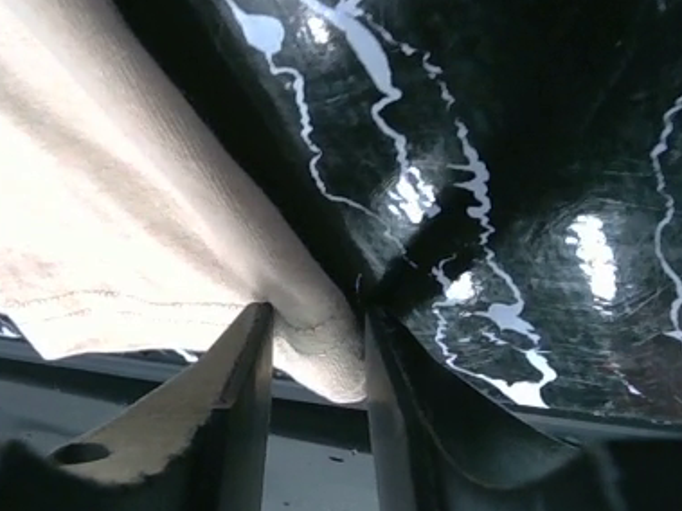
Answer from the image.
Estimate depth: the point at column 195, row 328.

0.173 metres

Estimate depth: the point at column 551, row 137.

0.095 metres

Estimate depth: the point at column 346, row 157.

0.114 metres

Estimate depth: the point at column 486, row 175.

0.105 metres

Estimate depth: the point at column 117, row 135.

0.121 metres

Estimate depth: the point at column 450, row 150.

0.104 metres

